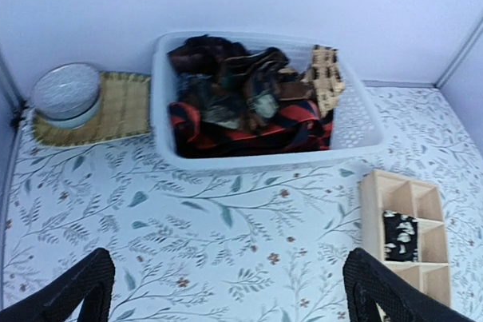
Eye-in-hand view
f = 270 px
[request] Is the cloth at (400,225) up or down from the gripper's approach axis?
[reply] down
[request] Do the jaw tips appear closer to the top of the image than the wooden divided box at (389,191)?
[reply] no
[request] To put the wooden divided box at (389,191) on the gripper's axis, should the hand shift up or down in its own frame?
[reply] down
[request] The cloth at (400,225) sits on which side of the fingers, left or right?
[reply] right
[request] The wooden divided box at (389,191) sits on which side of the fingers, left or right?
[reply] right
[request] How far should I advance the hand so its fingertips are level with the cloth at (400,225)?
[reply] ~17.6 cm
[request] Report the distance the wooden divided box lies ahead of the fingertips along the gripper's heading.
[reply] ~26.7 cm
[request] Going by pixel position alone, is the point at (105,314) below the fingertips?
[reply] yes
